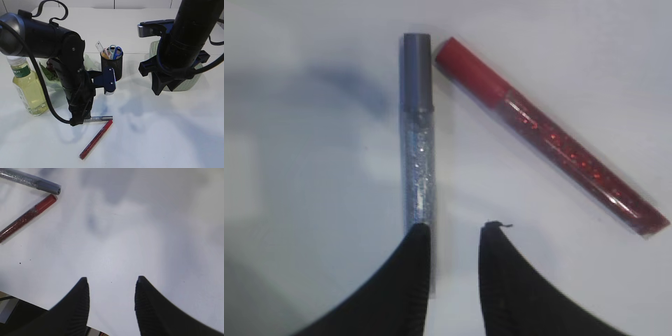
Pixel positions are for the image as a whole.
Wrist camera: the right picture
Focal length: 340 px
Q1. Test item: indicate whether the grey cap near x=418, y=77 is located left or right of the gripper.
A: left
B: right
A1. A

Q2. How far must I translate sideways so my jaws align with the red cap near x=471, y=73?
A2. 0.3in to the right

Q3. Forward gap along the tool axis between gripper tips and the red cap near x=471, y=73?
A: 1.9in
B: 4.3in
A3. A

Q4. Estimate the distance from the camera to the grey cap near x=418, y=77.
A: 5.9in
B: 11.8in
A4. A

